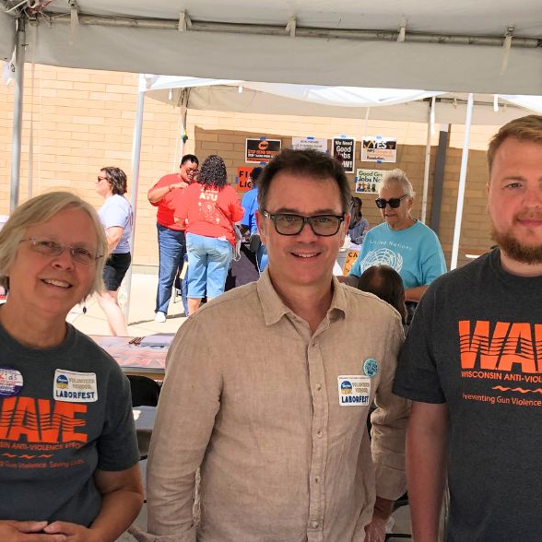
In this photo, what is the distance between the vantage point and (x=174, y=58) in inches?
158

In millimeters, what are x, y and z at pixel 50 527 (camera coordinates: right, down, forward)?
(-450, 524, 1502)

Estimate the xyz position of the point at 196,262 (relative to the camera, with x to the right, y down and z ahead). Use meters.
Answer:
(-0.74, -0.08, 7.55)

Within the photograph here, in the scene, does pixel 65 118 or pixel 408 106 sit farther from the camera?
pixel 65 118

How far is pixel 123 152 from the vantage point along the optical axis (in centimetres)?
1144

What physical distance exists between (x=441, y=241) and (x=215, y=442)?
10504 mm

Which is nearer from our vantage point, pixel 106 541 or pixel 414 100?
pixel 106 541

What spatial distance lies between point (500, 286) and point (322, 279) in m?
0.38

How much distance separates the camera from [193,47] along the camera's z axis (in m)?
3.98

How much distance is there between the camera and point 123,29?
394 centimetres

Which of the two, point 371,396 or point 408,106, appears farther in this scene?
point 408,106

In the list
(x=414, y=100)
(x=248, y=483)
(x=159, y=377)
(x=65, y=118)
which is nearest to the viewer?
(x=248, y=483)

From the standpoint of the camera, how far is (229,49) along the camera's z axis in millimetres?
3982

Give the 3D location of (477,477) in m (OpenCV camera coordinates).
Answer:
(0.43, 0.43, 1.48)

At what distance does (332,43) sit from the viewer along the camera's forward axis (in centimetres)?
395

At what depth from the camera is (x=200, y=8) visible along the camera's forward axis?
3861 mm

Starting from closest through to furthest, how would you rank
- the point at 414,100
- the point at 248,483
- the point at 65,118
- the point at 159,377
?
the point at 248,483, the point at 159,377, the point at 414,100, the point at 65,118

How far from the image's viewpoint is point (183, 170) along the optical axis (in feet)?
26.5

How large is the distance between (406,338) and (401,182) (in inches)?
109

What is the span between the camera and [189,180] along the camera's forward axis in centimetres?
800

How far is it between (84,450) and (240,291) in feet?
1.61

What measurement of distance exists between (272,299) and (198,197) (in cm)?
594

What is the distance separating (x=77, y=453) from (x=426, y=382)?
2.56 feet
